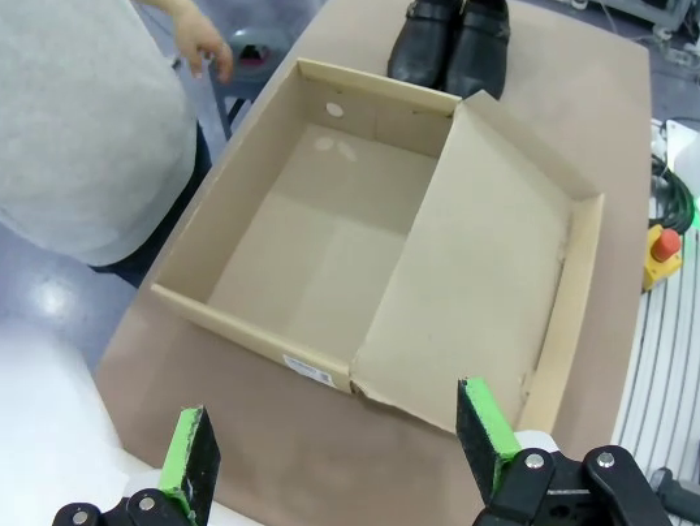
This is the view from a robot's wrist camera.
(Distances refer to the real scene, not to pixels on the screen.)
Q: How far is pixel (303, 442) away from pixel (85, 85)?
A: 46.8 cm
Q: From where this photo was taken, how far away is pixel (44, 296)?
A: 154.1 cm
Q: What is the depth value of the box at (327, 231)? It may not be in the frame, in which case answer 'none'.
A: 57.6 cm
